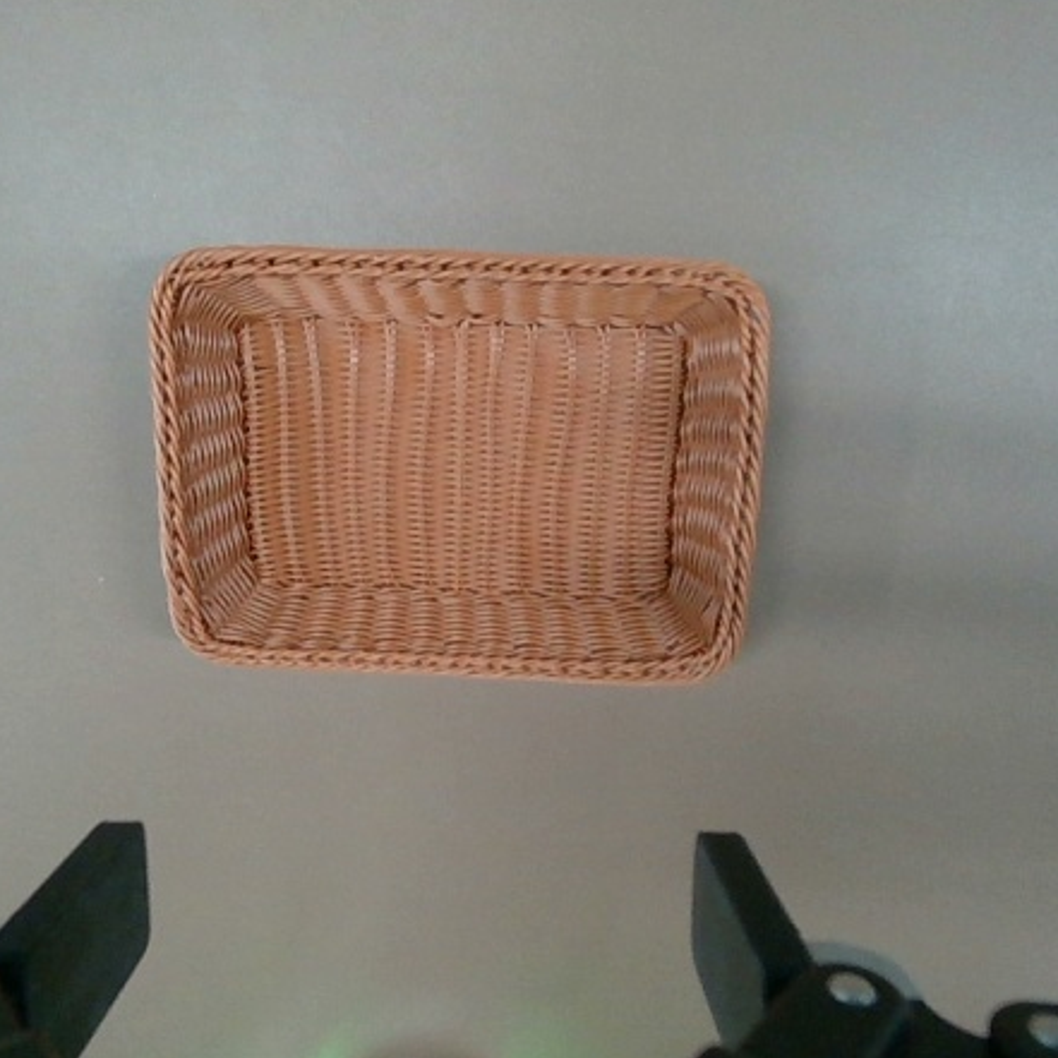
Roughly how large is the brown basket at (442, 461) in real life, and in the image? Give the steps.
True span ≈ 34.4 cm
Opposite edges: (158, 452), (757, 475)
Span in the image = sqrt((757 - 158)^2 + (475 - 452)^2) = 599 px
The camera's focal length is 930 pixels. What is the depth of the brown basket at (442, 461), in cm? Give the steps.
Distance = focal length * true span / span in the image = 930 * 34.4 / 599 = 53.4 cm
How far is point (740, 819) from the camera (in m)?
0.65
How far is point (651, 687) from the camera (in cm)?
62.8
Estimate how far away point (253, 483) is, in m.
0.60
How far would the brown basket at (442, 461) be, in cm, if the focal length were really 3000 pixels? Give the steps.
Distance = focal length * true span / span in the image = 3000 * 34.4 / 599 = 172.3 cm
